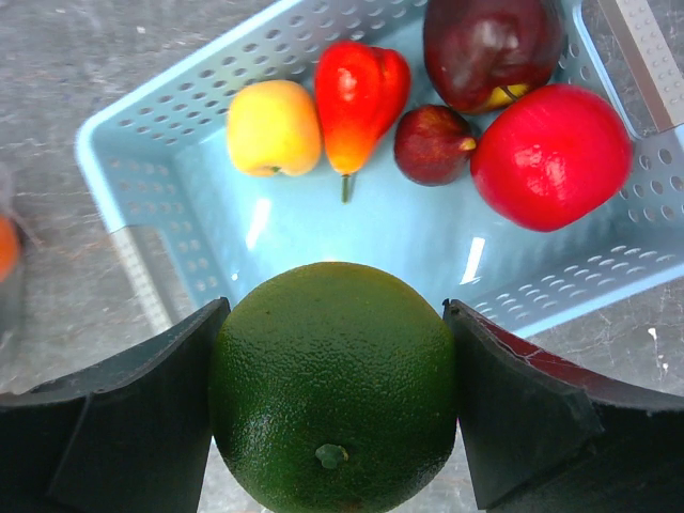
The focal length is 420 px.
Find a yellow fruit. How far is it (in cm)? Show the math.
Pixel: (274, 128)
Opposite edges: (274, 80), (274, 173)
Apparent size = 173 − 80 = 93 px
Real size ≈ 5.7 cm
Depth = focal length × real size ÷ apparent size = 420 × 5.7 ÷ 93 = 25.7 cm
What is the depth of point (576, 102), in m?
0.206
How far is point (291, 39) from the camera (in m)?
0.251
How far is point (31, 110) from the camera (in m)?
0.340
